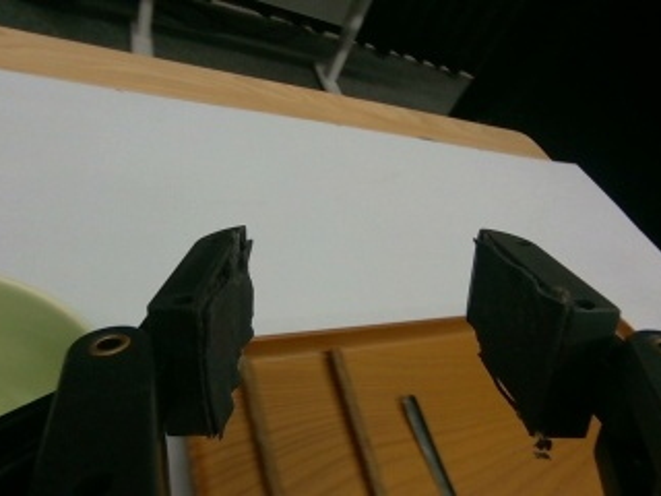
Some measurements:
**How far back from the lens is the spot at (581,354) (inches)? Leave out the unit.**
2.9

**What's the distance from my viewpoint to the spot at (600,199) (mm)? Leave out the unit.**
589

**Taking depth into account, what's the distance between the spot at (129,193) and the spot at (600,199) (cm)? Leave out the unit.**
57.1

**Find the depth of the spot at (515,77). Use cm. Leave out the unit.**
142.5

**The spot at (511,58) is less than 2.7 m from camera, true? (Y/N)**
Y

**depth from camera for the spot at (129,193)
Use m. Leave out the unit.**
0.275

